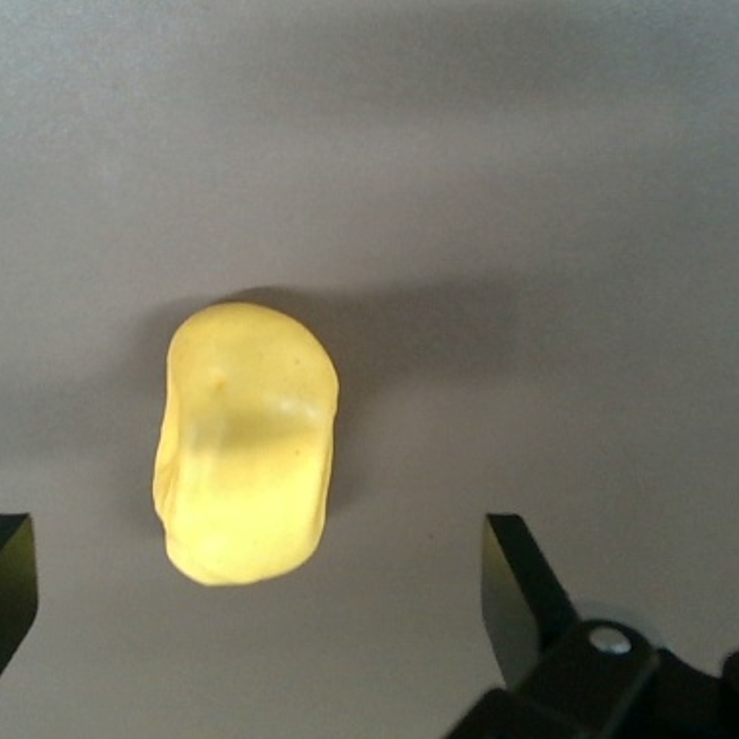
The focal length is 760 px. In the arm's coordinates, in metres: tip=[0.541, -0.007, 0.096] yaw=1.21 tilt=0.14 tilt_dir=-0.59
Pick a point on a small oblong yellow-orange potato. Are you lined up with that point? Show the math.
Small oblong yellow-orange potato: at (244, 465)
Where the gripper would land: (279, 442)
Error right in the image ≈ -0.011 m
Error up in the image ≈ -0.006 m
Image right, in the arm's axes = (cos(yaw), sin(yaw)) = (cos(1.21), sin(1.21)) = (0.353, 0.936)
Image up, in the arm's axes = (-sin(yaw), cos(yaw)) = (-0.936, 0.353)
Move = error right * image right + error up * image up = -0.011 * (0.353, 0.936) + (-0.006) * (-0.936, 0.353) = (0.002, -0.012) m
Target = tip + move = (0.541, -0.007) + (0.002, -0.012) = (0.543, -0.019) m
Distance to move = sqrt(0.002^2 + (-0.012)^2) = 0.012 m
Lined up (within 0.02 m)? 0.012 < 0.02, so yes
